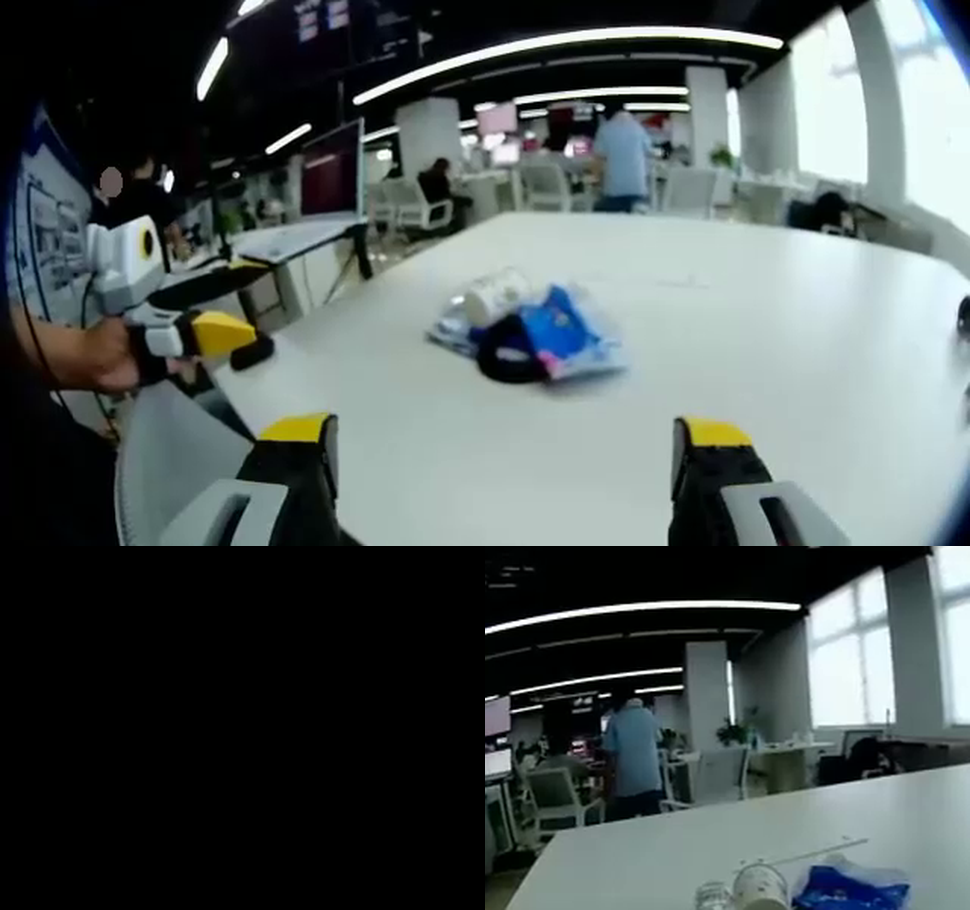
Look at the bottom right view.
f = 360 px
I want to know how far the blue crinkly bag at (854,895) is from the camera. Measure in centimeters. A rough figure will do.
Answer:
That's 39 centimeters.
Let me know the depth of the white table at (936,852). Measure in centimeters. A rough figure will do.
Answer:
I'd estimate 55 centimeters.
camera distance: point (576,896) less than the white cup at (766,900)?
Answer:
No.
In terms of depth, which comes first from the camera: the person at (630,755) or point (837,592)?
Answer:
The person at (630,755) sits closer.
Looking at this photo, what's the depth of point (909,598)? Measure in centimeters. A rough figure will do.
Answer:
It's roughly 301 centimeters from the lens.
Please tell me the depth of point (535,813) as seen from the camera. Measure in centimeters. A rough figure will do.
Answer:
That's 247 centimeters.
